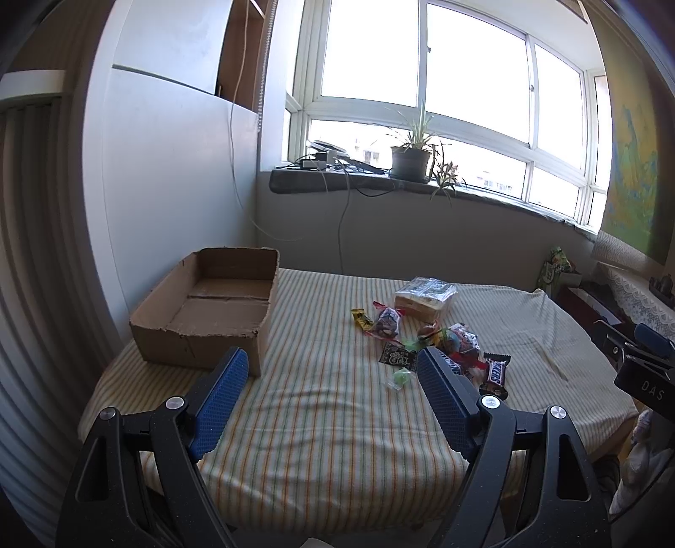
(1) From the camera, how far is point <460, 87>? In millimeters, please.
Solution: around 1181 millimeters
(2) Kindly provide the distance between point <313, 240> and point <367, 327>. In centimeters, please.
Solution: around 54.0 centimeters
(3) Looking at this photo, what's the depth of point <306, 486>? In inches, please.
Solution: around 6.4 inches
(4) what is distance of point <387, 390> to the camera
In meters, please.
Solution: around 0.266 meters
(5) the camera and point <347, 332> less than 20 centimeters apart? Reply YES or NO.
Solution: NO
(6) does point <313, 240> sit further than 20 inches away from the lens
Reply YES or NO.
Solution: YES
